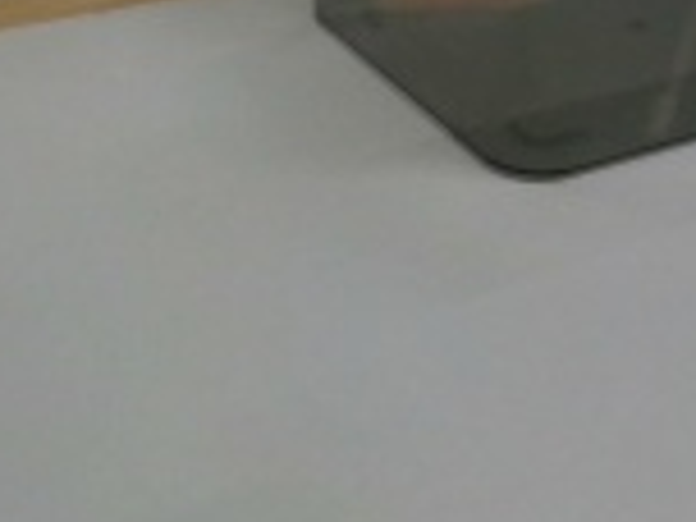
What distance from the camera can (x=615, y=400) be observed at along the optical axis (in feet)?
0.774

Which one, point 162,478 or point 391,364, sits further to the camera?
point 391,364

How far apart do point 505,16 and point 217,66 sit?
0.444 feet

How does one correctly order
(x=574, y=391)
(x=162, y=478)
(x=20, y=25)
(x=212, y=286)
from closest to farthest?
(x=162, y=478) → (x=574, y=391) → (x=212, y=286) → (x=20, y=25)

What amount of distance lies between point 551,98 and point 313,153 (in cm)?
8.0

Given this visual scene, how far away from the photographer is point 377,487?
21.5 cm

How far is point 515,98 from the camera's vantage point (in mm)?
300

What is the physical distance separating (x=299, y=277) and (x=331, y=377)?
41mm

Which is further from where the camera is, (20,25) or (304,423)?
(20,25)

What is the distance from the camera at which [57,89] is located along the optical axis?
371mm

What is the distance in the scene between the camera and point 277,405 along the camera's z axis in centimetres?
23.7

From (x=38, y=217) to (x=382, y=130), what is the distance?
11.7cm

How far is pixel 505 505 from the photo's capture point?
211 millimetres

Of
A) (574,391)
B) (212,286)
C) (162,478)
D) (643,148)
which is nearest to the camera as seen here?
(162,478)

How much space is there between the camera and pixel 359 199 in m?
0.309

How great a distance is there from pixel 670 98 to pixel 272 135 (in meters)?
0.131

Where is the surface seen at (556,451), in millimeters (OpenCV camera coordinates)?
(47, 43, 223)

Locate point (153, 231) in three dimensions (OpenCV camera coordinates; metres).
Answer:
(-0.058, -0.008, 0.297)

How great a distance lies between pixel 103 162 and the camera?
0.328 metres

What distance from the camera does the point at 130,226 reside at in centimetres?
29.9

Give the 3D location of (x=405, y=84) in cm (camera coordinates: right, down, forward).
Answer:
(2.1, -6.2, 35.8)

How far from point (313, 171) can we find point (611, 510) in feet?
0.511

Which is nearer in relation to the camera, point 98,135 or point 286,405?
point 286,405
